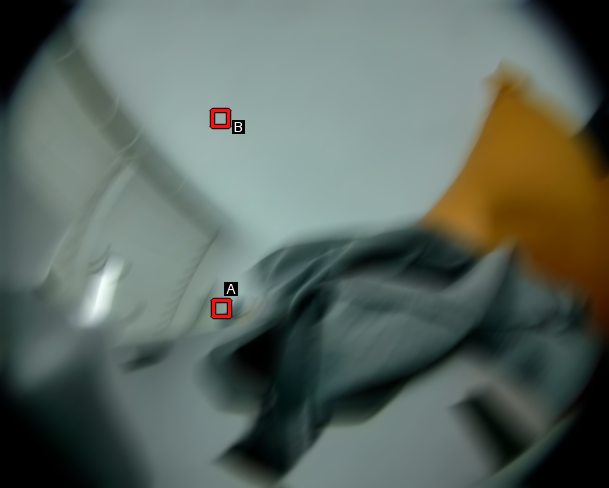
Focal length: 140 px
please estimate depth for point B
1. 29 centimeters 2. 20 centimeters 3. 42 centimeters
1
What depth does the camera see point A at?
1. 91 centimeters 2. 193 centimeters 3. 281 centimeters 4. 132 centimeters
2
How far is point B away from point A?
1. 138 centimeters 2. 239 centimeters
2
